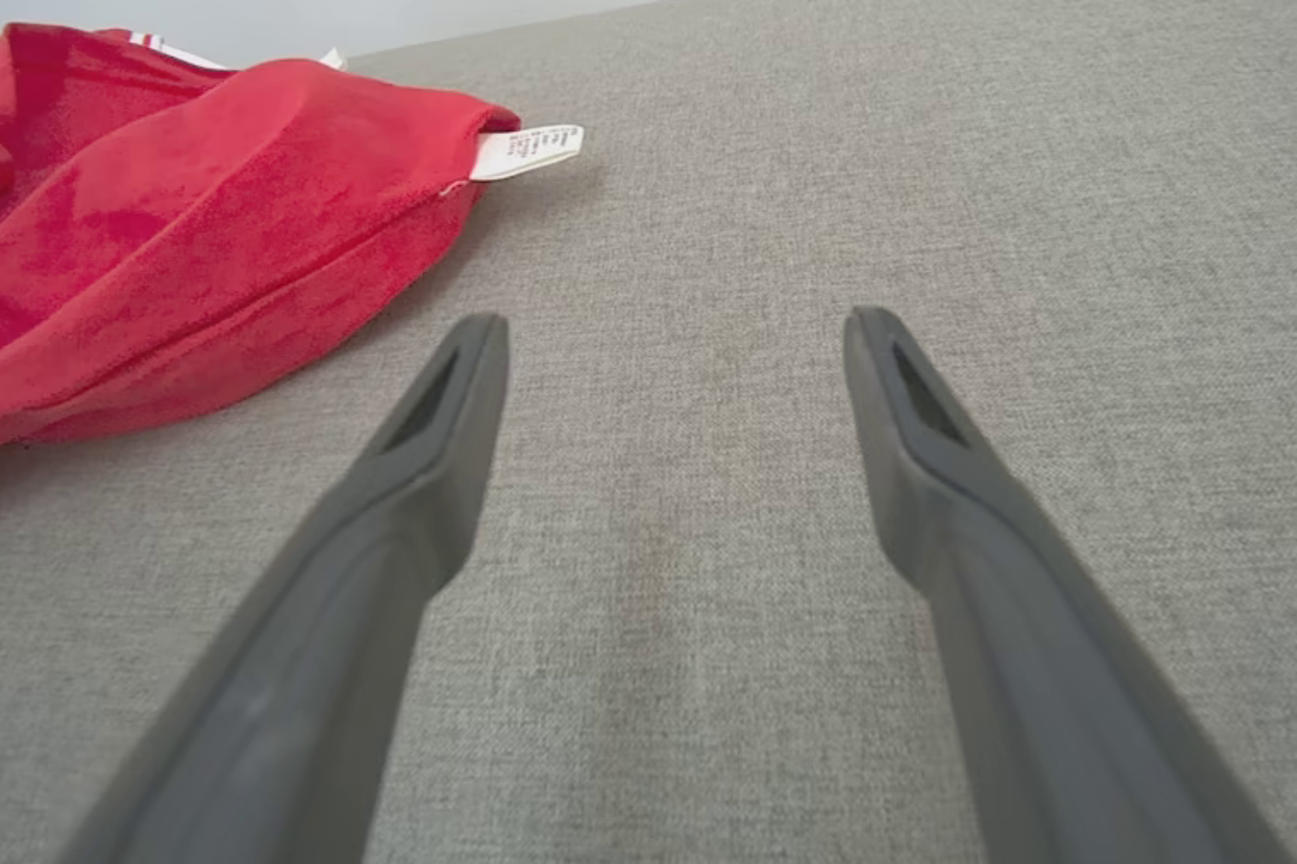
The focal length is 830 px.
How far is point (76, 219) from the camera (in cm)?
22.8
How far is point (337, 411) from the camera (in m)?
0.21
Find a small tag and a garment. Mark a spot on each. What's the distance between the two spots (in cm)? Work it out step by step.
Small tag: pixel (510, 153), depth ≈ 24.2 cm
Garment: pixel (93, 235), depth ≈ 22.7 cm
Difference across the image ≈ 11.6 cm
Depth difference = 24.2 - 22.7 = 1.5 cm
Straight-line distance = sqrt(difference across the image^2 + depth difference^2) = sqrt(11.6^2 + 1.5^2) = 11.7 cm
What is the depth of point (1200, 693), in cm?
12.8
